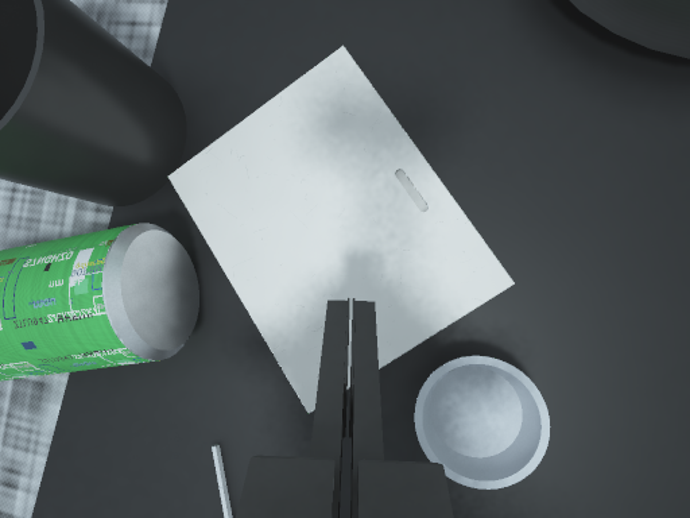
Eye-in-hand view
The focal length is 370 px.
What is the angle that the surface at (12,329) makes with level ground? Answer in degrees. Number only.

16

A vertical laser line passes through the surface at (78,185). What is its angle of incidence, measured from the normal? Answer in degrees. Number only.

90

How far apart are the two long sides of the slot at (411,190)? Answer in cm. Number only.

0.5

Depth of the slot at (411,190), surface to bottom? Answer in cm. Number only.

0.3

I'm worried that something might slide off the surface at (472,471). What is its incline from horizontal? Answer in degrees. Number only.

75

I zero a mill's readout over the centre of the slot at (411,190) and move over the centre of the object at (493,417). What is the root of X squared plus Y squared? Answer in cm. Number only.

11.2

